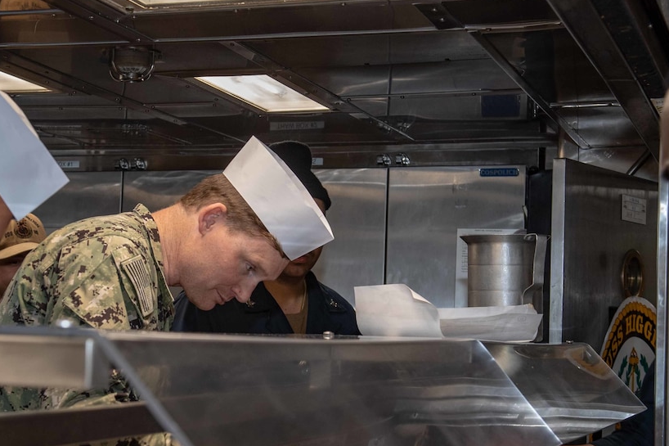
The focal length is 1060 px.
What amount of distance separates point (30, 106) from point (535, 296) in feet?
6.72

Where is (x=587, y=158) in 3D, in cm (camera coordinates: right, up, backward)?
(100, 25, -433)

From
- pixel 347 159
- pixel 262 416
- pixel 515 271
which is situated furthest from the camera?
pixel 347 159

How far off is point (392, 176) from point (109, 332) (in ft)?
11.8

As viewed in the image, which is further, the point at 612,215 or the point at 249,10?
the point at 612,215

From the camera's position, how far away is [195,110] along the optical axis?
386 centimetres

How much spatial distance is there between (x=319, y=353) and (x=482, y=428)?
63cm

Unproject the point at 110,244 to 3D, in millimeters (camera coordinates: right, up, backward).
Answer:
(-364, -34, -1706)

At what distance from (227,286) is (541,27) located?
100cm

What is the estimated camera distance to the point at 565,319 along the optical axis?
2.92m

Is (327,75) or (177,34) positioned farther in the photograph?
(327,75)

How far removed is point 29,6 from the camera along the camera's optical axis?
244 cm

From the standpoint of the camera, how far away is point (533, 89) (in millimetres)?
3254

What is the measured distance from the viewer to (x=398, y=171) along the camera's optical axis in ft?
14.5

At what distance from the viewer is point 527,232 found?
13.8 feet

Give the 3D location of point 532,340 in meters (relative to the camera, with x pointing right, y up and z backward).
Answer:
(0.45, -0.27, -2.46)

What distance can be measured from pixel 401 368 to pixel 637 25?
2.47 ft

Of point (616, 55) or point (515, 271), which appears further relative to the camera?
point (515, 271)

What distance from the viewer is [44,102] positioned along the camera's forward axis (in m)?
3.85

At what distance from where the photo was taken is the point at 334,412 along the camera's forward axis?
1275 mm

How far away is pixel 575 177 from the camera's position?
9.73 ft

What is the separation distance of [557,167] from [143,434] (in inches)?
73.3

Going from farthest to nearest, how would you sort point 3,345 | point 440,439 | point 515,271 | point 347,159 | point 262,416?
point 347,159 → point 515,271 → point 440,439 → point 262,416 → point 3,345
